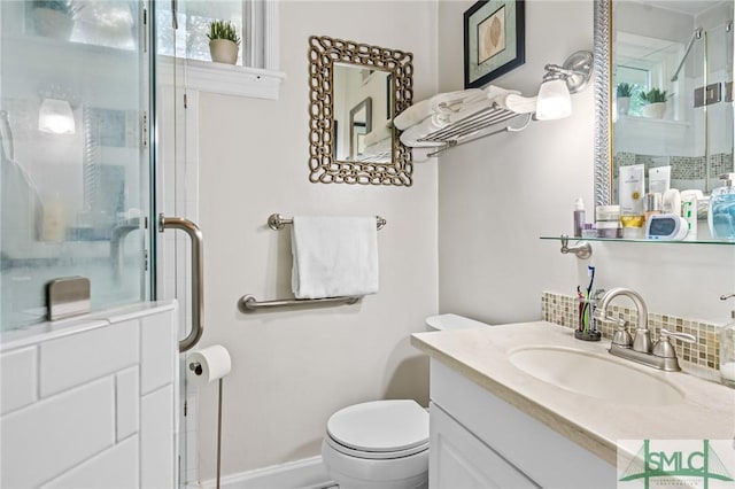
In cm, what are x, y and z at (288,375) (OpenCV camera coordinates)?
(-34, 57, 171)

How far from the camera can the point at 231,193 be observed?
63.5 inches

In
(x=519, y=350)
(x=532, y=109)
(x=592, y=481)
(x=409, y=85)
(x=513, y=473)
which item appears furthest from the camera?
(x=409, y=85)

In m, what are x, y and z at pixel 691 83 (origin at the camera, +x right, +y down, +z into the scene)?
(0.76, -0.38, 0.92)

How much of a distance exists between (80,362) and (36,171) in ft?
0.78

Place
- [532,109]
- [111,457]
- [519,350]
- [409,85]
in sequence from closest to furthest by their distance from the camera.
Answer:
1. [111,457]
2. [519,350]
3. [532,109]
4. [409,85]

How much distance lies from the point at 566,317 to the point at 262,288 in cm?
115

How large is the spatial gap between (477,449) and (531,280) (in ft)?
2.30

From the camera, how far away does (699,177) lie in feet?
2.96

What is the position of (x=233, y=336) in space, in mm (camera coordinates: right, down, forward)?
(-549, 379, 1619)

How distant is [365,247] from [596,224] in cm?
93

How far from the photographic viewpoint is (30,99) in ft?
1.56

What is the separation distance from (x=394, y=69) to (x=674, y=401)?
168 cm

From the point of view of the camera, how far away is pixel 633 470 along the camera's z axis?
54cm

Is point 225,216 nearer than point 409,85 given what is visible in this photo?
Yes

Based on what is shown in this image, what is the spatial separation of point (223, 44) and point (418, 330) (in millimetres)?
1525

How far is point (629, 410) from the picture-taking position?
2.18 ft

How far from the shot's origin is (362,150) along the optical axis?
6.05 ft

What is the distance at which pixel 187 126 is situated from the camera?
1.52m

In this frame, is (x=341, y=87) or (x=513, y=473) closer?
(x=513, y=473)

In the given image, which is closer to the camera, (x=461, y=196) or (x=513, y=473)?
(x=513, y=473)

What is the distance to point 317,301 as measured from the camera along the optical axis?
68.8 inches

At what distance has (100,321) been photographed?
19.6 inches
